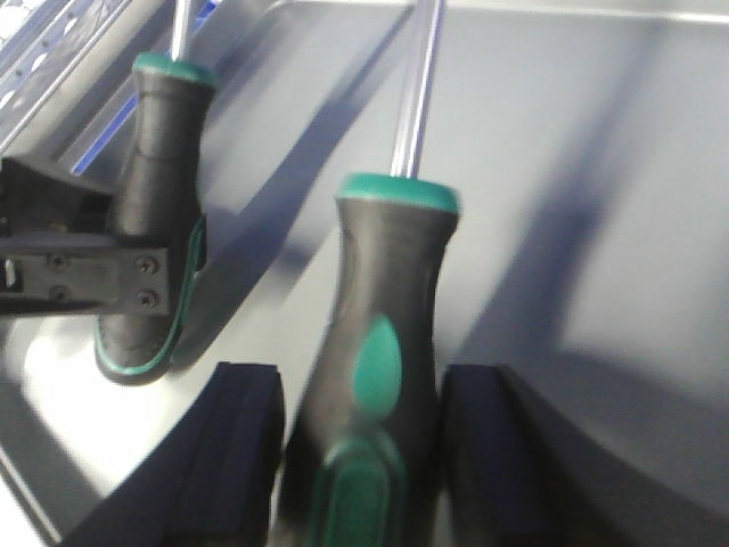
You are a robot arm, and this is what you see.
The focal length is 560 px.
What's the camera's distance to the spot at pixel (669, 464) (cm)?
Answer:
13.7 cm.
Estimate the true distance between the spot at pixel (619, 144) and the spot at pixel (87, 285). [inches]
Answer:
6.6 in.
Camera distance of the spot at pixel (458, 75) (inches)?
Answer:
8.9 in.
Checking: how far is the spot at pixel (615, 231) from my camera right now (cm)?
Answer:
17.0 cm.
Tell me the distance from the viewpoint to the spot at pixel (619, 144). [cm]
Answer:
18.4 cm.
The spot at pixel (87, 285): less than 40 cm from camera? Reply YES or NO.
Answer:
YES.
